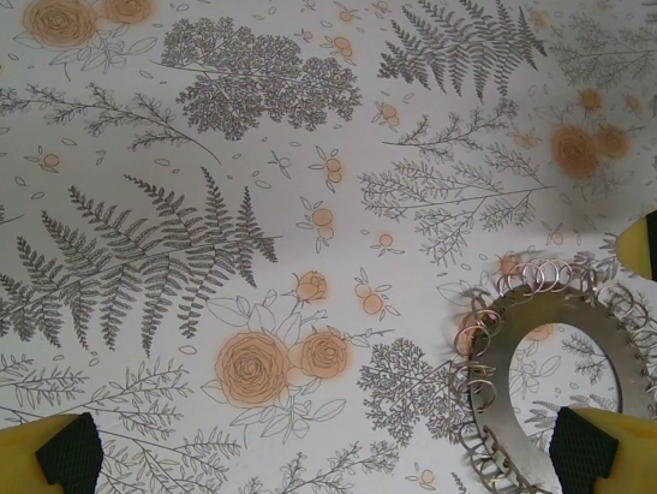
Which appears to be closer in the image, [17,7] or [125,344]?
[125,344]

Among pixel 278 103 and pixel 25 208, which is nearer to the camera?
pixel 25 208

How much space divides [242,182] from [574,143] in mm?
262

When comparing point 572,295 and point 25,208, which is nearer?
point 25,208

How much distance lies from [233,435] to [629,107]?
1.324ft

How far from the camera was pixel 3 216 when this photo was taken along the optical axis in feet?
0.790

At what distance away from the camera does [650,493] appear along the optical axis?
68 mm

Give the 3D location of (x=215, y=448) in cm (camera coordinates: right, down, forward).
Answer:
(-5.8, 10.4, 23.6)

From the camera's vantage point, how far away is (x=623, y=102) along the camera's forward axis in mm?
398

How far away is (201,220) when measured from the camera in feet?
0.883

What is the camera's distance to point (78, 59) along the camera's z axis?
27.8cm

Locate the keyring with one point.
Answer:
(493, 387)

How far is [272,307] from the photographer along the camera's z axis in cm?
26.6

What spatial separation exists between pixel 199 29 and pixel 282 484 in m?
0.281

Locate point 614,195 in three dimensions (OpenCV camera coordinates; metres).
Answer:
(0.220, -0.040, 0.364)

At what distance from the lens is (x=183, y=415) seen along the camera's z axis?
23.6cm

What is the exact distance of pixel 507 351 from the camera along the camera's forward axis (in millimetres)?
298

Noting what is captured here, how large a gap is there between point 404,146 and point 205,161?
0.438 feet
